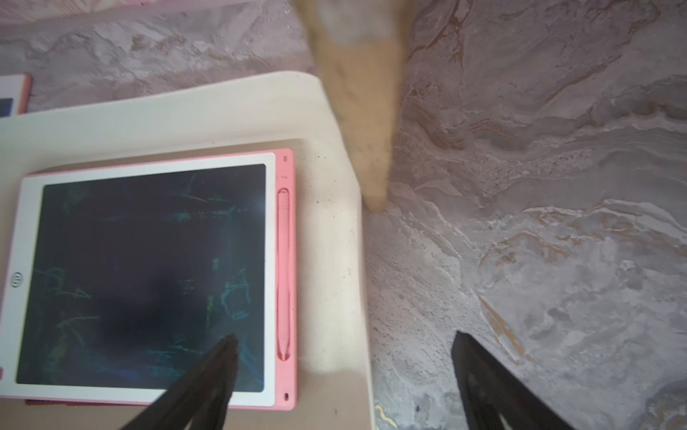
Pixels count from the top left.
[INFO] viewer distance to the spot at <195, 297>: 8 inches
[INFO] the spot at <70, 201> vs the spot at <373, 397> closest: the spot at <373, 397>
[INFO] the spot at <414, 258>–the spot at <373, 397> distance: 4 inches
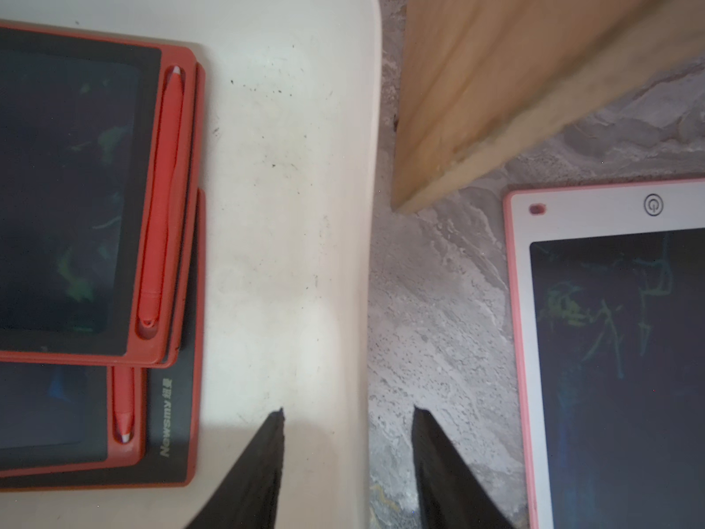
[INFO] viewer distance to the spot at <290, 338>: 6 inches
[INFO] the spot at <103, 75> vs the spot at <687, 50> closest: the spot at <687, 50>
[INFO] the spot at <5, 53>–the spot at <647, 427> distance: 15 inches
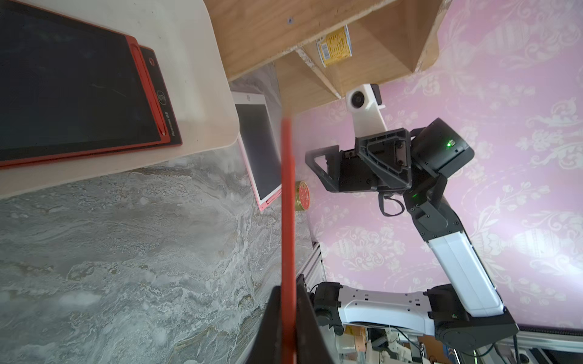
[INFO] viewer distance to the spot at <147, 85>: 12 inches
[INFO] the spot at <440, 287> vs the spot at <468, 153> closest: the spot at <468, 153>
[INFO] the spot at <341, 312>–the spot at <256, 262> distance: 9 inches
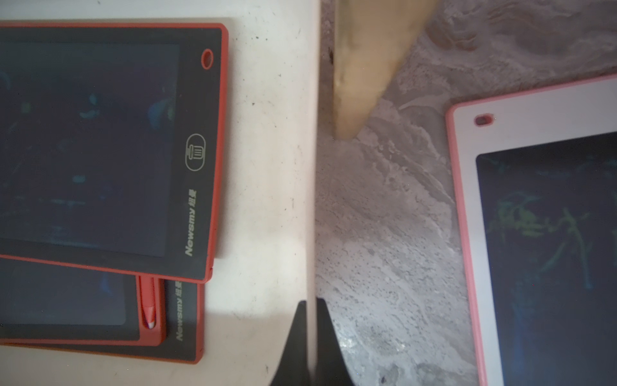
[INFO] viewer distance to the spot at <452, 353>: 5 inches
[INFO] the spot at <256, 109>–the spot at <432, 255> distance: 5 inches
